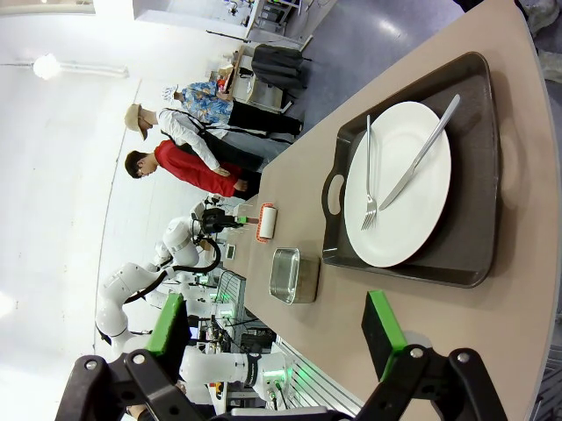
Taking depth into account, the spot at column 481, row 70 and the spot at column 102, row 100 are 181.0 inches apart.
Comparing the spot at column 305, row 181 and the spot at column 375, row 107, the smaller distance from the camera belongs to the spot at column 375, row 107.
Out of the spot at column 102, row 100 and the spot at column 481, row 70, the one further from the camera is the spot at column 102, row 100.
